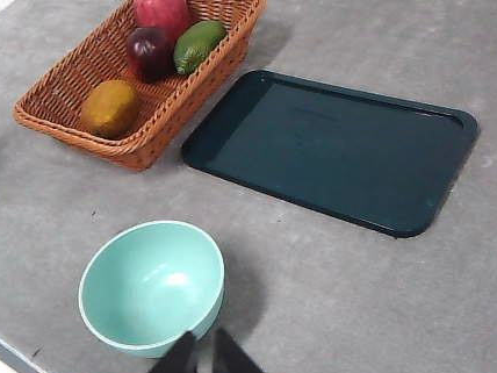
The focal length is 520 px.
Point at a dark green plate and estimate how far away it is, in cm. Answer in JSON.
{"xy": [369, 159], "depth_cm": 50.9}
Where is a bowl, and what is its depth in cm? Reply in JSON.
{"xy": [152, 284], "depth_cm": 45.6}
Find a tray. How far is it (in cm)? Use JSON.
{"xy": [47, 109], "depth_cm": 62.1}
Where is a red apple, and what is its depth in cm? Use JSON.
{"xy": [160, 7], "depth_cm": 64.5}
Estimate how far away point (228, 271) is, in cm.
47.1
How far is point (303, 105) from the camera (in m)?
0.58
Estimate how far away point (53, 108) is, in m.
0.63
